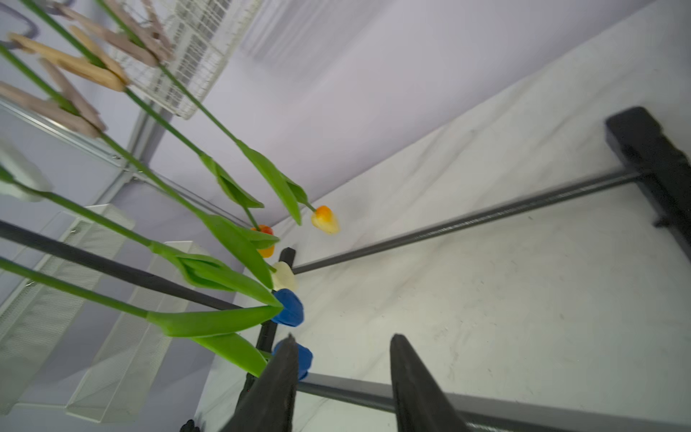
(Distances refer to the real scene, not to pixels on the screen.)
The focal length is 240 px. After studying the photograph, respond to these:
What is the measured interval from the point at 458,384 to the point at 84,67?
0.404 metres

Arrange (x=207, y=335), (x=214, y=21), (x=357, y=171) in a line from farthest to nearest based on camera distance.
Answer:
(x=357, y=171), (x=214, y=21), (x=207, y=335)

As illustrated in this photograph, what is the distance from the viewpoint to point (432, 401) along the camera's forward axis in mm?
63

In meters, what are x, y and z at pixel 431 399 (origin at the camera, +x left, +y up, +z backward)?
(-0.024, -0.047, -0.064)

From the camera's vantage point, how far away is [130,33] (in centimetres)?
19.4

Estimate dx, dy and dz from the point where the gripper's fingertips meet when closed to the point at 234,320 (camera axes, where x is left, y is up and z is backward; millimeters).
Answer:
(91, -36, -111)

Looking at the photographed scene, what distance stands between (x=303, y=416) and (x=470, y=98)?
1.777 ft

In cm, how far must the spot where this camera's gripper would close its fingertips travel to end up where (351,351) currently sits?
29.0

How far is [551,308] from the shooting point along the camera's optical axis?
0.221 meters

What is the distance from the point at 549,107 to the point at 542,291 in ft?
0.741

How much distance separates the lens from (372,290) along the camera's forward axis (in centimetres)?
37.3

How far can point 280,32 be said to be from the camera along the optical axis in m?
0.382

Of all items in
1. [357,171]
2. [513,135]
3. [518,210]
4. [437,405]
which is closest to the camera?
[437,405]

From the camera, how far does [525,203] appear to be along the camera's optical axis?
0.272m

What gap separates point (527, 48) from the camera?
35.2 cm

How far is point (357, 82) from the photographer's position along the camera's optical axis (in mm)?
423

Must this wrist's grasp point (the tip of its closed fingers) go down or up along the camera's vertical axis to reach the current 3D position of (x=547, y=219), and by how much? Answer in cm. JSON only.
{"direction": "up", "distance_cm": 4.3}

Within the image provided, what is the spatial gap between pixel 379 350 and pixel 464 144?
0.312 meters

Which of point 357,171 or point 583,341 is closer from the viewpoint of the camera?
point 583,341

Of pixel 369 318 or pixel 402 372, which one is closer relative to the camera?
pixel 402 372

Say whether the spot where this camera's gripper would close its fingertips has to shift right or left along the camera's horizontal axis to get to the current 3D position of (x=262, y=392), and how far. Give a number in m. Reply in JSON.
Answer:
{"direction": "left", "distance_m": 0.023}

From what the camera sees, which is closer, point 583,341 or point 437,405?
point 437,405

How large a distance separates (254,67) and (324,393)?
19.59 inches

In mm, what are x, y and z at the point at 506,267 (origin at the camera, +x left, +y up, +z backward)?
(-178, -57, -261)

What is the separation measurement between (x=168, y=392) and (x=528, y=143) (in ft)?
2.856

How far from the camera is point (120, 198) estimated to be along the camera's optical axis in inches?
25.05

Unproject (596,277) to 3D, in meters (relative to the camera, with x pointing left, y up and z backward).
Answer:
(-0.222, -0.054, -0.210)
